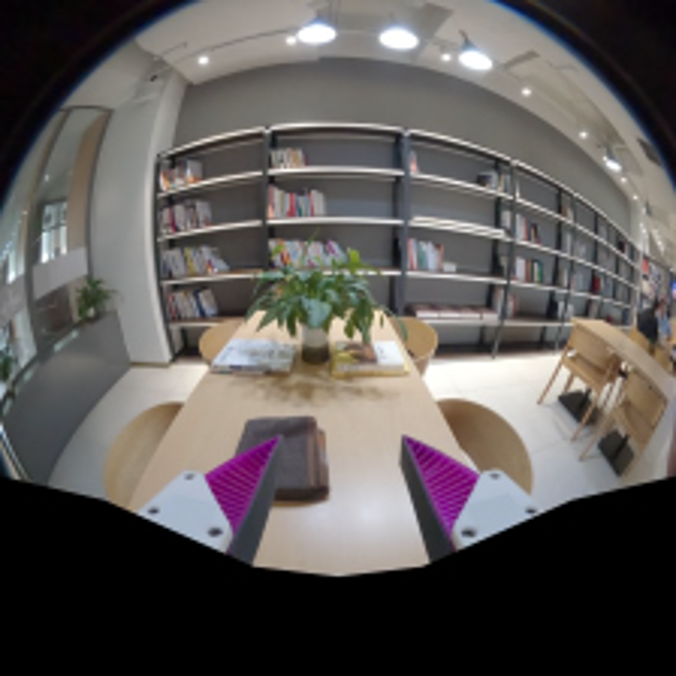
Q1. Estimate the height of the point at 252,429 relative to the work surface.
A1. approx. 4.3 centimeters

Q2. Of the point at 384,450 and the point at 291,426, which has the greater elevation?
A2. the point at 291,426

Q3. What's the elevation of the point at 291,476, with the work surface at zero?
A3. approx. 2.8 centimeters

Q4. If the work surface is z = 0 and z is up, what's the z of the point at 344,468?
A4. approx. 0.0 centimeters

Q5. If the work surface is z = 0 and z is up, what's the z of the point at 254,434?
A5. approx. 4.1 centimeters

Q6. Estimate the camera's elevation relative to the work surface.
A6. approx. 41.8 centimeters

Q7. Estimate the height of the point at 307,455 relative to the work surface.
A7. approx. 3.5 centimeters

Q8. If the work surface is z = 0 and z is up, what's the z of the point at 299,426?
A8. approx. 5.4 centimeters

